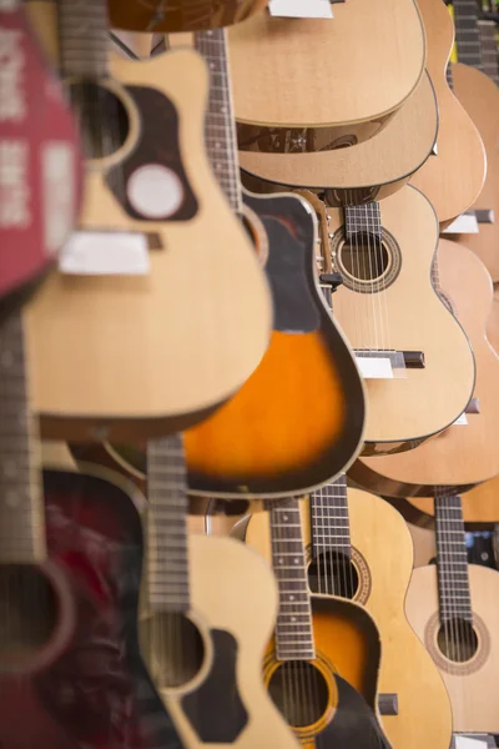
| depth reading for the white price tag at column 105, row 254 (centimetres) | 241 |
| depth reading for the spot at pixel column 147, row 165 (centimetres) | 256 |
| depth reading for the guitar neck at column 221, row 115 (centimetres) | 303 |
| depth reading for the guitar body at column 161, row 301 (centimetres) | 243 |
| depth reading for the spot at pixel column 99, row 581 (centimetres) | 247 |
| depth reading for the spot at pixel column 165, row 110 (centimetres) | 261 |
| viewer distance to the spot at pixel column 398, row 28 (centimetres) | 370 |
